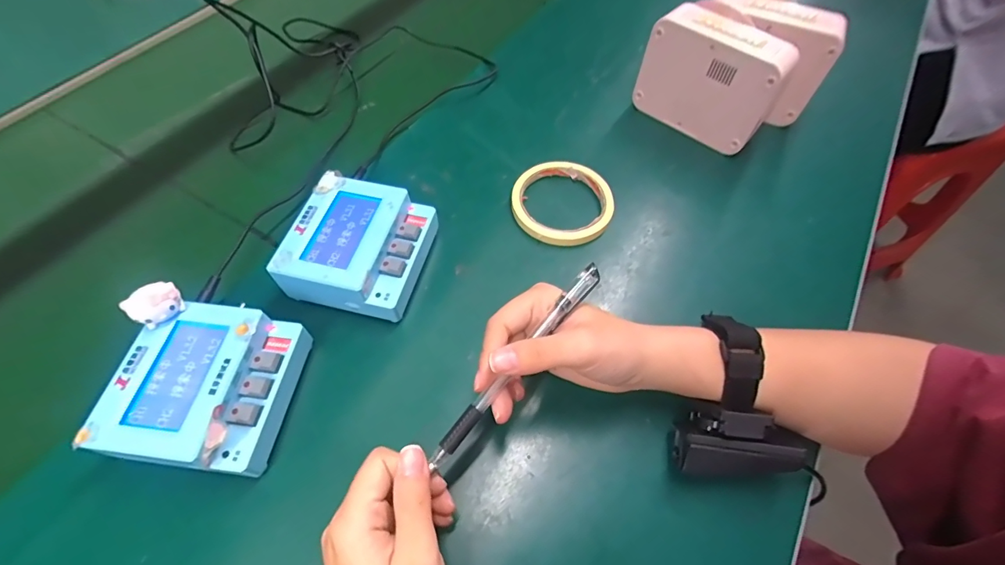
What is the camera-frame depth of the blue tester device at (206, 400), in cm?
30.2
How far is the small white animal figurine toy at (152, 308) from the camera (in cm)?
29.3
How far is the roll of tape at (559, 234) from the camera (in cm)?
41.0
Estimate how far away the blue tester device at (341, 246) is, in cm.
36.2
